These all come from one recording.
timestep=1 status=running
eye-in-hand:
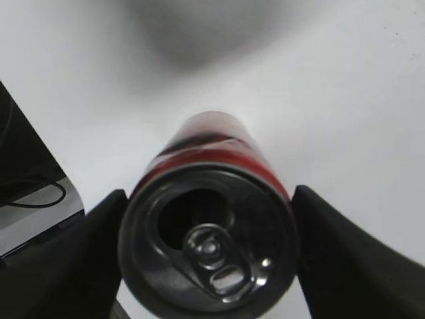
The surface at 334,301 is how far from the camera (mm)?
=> approx. 86 mm
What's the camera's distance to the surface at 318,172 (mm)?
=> approx. 236 mm
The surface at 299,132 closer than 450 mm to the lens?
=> yep
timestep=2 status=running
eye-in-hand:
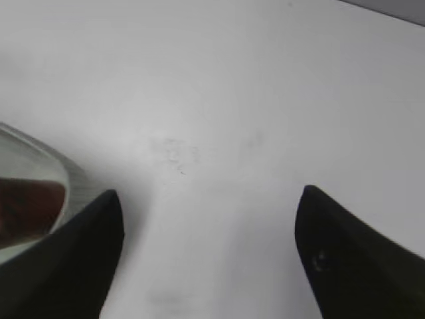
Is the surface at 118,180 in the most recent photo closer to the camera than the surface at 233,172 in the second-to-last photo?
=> nope
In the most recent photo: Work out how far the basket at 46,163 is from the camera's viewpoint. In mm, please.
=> approx. 414 mm
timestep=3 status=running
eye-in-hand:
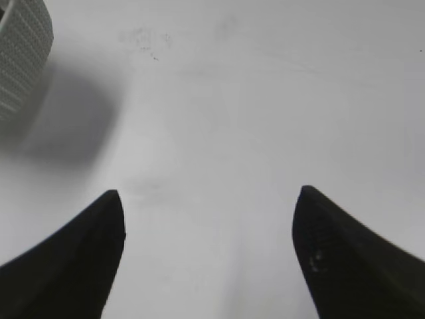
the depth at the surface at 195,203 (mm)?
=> approx. 351 mm
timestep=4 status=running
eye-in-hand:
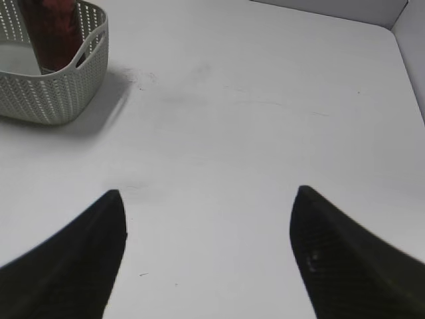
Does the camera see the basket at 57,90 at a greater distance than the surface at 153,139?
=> nope
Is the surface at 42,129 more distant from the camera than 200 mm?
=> yep
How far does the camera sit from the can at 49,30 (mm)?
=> approx. 350 mm
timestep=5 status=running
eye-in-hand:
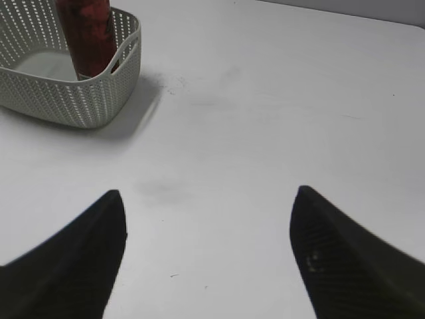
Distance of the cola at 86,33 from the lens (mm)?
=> approx. 360 mm
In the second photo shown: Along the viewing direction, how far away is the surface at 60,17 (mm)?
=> approx. 438 mm
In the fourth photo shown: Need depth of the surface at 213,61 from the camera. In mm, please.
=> approx. 506 mm
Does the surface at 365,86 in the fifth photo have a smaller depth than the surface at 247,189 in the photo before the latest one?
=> nope
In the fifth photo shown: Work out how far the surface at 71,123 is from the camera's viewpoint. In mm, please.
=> approx. 393 mm
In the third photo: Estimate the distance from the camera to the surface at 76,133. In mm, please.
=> approx. 369 mm
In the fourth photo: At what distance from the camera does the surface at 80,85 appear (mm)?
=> approx. 361 mm
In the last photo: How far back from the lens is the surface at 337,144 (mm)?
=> approx. 416 mm
